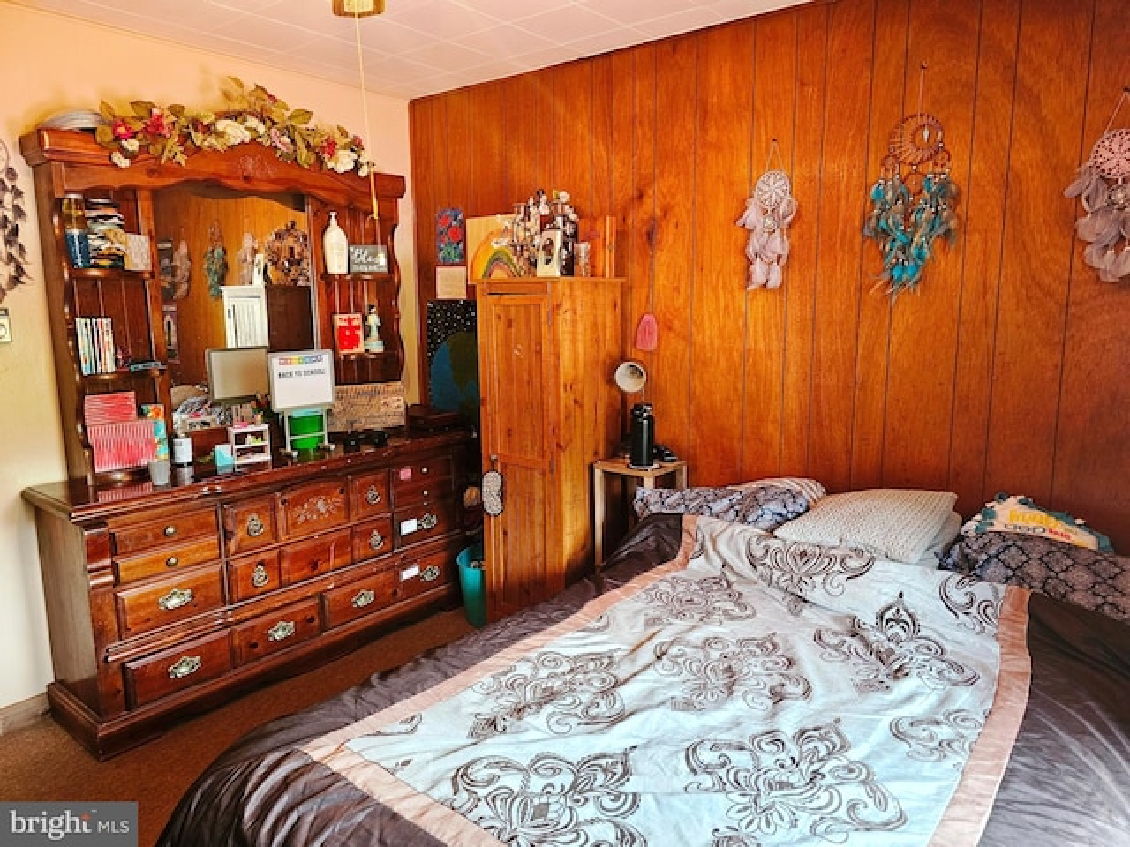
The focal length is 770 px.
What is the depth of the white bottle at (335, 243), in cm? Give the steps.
Opposite edges: (333, 210), (336, 275)
Actual size ≈ 29.6 cm
Size in the image = √((336 − 333)² + (275 − 210)²) = 65 px
Distance = focal length × actual size / size in the image = 770 × 29.6 / 65 = 350.6 cm
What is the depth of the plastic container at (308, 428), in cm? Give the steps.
Opposite edges: (305, 409), (305, 453)
Actual size ≈ 18.8 cm
Size in the image = 453 − 409 = 44 px
Distance = focal length × actual size / size in the image = 770 × 18.8 / 44 = 329.0 cm
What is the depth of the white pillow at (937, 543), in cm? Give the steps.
Opposite edges: (960, 515), (925, 566)
Actual size ≈ 18.8 cm
Size in the image = √((960 − 925)² + (566 − 515)²) = 62 px
Distance = focal length × actual size / size in the image = 770 × 18.8 / 62 = 233.5 cm
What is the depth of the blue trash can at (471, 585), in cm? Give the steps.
Opposite edges: (469, 544), (474, 627)
Actual size ≈ 37.9 cm
Size in the image = √((474 − 469)² + (627 − 544)²) = 83 px
Distance = focal length × actual size / size in the image = 770 × 37.9 / 83 = 351.6 cm
